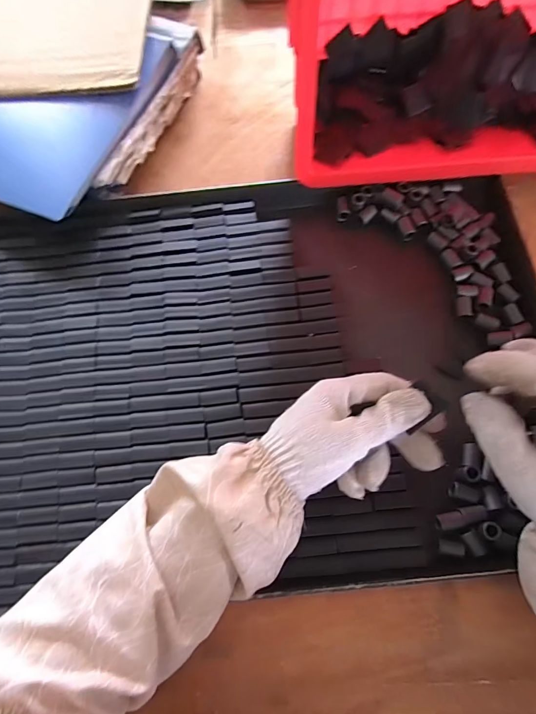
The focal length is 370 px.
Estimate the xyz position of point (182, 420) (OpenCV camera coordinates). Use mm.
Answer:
(-77, 63, 323)

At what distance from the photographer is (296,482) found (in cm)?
23.2

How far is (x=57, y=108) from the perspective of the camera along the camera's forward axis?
1.381 feet

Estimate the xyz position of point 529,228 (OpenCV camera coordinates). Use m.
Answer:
(0.274, -0.123, 0.431)

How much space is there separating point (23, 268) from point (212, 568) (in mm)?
360

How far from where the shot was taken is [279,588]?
263mm

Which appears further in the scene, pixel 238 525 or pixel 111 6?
pixel 111 6

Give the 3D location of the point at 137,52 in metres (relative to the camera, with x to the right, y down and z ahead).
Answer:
(-0.134, -0.293, 0.437)

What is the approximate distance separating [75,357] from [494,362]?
34.2cm

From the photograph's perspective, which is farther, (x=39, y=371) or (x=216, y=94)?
(x=216, y=94)

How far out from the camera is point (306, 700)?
250 mm

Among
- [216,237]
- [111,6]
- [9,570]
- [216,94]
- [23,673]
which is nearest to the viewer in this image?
[23,673]

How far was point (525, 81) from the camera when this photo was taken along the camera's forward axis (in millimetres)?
452

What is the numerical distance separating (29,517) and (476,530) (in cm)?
36.7

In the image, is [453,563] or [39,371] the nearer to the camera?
[453,563]

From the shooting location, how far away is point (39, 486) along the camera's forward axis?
30.0 cm

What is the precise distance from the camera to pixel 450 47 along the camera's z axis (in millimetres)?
445

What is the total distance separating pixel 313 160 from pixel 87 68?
0.247m

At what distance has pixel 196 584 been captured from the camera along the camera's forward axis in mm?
219

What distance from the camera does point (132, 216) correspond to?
422mm

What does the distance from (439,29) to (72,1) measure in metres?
0.378

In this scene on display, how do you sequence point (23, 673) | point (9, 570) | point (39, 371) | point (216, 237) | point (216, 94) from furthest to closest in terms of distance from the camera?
point (216, 94)
point (216, 237)
point (39, 371)
point (9, 570)
point (23, 673)

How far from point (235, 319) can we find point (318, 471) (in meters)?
0.183
